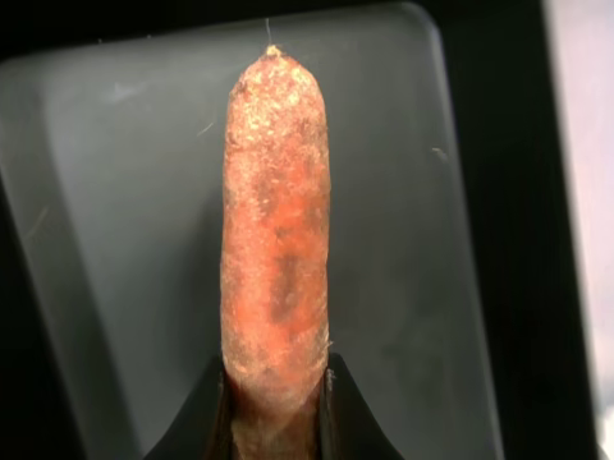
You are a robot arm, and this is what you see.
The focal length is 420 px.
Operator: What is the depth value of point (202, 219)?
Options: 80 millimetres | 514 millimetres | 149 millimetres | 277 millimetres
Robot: 149 millimetres
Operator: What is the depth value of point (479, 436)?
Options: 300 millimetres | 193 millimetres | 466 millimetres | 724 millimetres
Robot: 193 millimetres
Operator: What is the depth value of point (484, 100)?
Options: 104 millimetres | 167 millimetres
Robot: 167 millimetres
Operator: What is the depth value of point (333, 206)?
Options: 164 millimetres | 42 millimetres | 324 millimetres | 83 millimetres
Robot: 164 millimetres
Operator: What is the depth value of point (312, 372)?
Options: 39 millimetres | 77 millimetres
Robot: 77 millimetres
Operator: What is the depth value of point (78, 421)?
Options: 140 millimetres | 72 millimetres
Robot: 140 millimetres
